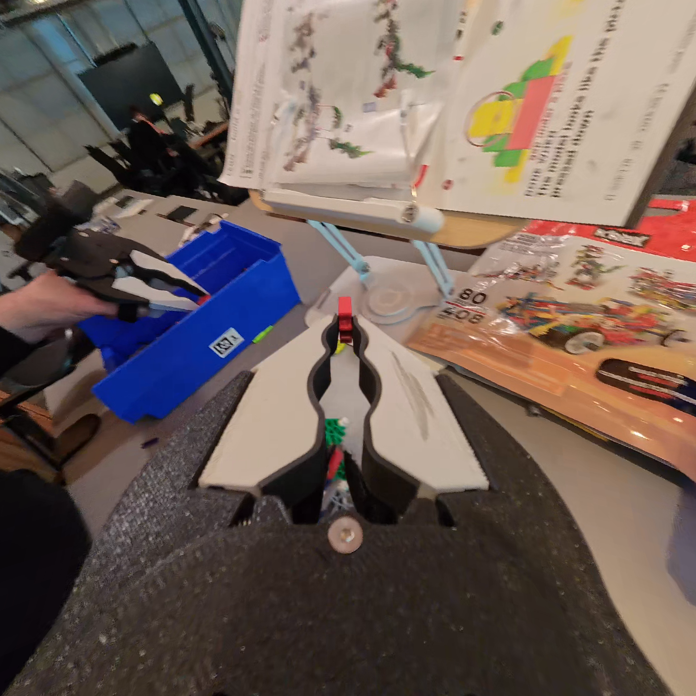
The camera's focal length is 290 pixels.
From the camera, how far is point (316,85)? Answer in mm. 271
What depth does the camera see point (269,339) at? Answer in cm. 44.3
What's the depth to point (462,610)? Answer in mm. 43
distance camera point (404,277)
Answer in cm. 42.6
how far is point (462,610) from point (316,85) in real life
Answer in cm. 36.6
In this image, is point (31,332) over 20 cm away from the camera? yes
